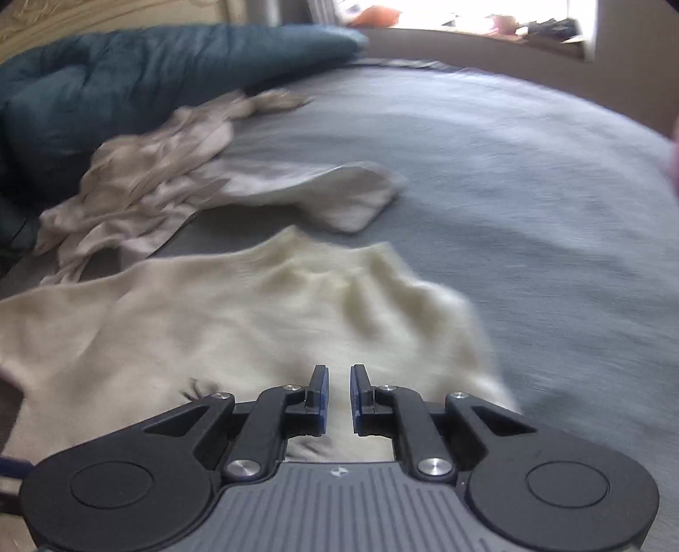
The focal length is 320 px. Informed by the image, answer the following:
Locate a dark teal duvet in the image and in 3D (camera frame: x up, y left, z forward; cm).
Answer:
(123, 81), at (45.9, 49.4, 53.5)

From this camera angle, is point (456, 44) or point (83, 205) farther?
point (456, 44)

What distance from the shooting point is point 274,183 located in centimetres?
37.0

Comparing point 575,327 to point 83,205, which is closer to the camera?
point 575,327

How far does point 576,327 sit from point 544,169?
11.29 inches

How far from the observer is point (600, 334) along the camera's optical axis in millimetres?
205

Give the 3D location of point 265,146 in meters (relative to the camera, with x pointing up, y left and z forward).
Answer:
(0.214, 0.121, 0.505)

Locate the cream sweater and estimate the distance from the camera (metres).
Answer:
(220, 319), 0.246 metres

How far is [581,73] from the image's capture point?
1.075 metres

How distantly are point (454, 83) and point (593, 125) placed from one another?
0.407 m

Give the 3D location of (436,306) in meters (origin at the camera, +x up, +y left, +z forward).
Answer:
(-0.020, -0.066, 0.215)

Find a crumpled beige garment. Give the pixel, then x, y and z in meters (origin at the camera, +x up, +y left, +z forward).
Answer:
[176, 177], at (0.155, 0.252, 0.450)

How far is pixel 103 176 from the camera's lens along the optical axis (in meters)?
0.441

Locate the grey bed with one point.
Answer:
(540, 212)

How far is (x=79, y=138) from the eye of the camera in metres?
0.475

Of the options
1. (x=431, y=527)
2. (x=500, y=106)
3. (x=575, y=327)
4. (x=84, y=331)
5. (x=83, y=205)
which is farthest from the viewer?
(x=500, y=106)

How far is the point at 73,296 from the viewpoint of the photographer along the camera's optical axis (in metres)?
0.303

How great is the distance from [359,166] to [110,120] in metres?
0.585

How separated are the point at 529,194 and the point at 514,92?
0.654 meters

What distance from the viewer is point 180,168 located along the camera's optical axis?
456 mm

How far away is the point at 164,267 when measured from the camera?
288 millimetres
